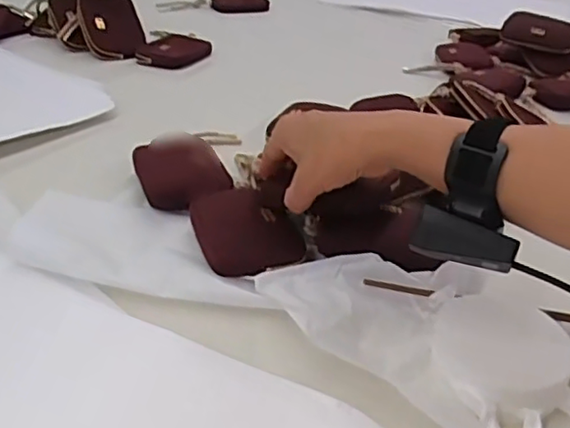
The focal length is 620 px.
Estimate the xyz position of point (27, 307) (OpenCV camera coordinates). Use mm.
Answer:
(-191, 70, 476)

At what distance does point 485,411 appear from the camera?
0.374 metres

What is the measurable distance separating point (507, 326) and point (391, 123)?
6.48 inches

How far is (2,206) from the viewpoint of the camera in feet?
1.810

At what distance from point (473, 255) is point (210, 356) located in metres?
0.191

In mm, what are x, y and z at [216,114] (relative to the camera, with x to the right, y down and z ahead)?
(-140, -207, 1301)

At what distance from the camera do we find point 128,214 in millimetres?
573

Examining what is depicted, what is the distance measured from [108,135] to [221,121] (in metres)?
0.569

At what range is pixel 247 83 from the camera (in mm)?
1303

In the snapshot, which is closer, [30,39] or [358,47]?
[30,39]

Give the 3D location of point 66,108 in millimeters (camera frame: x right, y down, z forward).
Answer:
(-290, -141, 851)

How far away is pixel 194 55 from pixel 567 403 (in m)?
0.776

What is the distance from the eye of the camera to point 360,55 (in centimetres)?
128.6

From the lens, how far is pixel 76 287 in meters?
0.481

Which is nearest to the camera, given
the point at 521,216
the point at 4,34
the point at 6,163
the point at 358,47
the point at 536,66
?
the point at 521,216

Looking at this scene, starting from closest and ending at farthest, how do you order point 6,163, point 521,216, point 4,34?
point 521,216, point 6,163, point 4,34

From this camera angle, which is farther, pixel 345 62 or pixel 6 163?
pixel 345 62

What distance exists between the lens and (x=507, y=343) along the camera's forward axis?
0.412 metres

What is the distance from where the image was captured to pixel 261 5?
130.0 cm

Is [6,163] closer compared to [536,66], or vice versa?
[6,163]

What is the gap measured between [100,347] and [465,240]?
0.262m

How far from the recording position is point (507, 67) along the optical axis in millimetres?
964
